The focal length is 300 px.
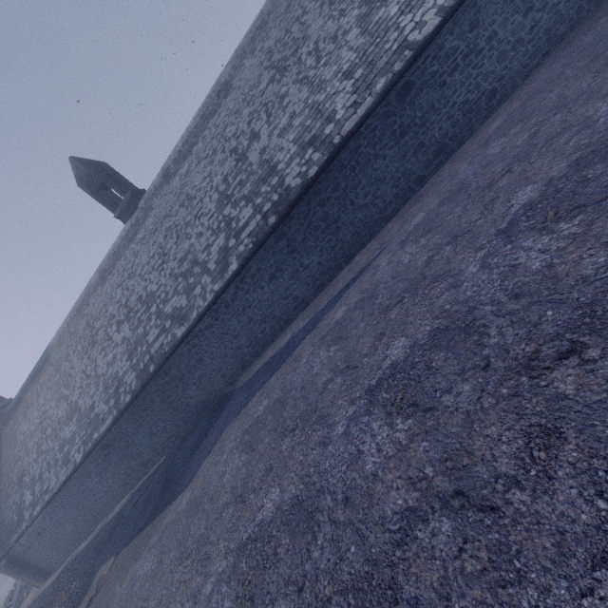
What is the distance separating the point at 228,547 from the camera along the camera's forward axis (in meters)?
5.21

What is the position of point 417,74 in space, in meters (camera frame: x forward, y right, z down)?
(8.73, 3.26, -6.59)

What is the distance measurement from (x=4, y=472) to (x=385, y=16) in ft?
103

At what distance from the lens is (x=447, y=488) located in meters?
2.92

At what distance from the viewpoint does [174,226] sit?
46.6ft

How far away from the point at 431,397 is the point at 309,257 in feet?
25.1

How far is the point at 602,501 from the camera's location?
6.73ft

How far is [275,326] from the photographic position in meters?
11.8

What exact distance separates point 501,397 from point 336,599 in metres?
2.64

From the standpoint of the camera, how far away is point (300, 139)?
1027cm

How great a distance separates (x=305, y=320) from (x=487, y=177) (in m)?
6.48

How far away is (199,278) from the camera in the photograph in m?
12.0

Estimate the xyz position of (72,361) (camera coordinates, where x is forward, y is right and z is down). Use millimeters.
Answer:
(17281, -13150, 3267)

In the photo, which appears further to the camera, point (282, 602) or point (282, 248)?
point (282, 248)

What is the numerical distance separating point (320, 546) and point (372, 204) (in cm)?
915

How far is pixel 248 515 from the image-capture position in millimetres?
5379

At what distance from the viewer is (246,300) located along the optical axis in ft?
37.5

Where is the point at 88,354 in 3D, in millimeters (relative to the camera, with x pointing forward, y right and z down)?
(16250, -11502, 2717)

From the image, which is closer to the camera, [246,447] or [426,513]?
[426,513]

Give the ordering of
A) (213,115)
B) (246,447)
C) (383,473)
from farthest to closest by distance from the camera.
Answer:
(213,115)
(246,447)
(383,473)

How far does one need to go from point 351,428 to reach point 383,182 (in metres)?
7.98

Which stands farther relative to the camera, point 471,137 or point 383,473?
point 471,137

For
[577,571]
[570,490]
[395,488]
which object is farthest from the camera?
[395,488]
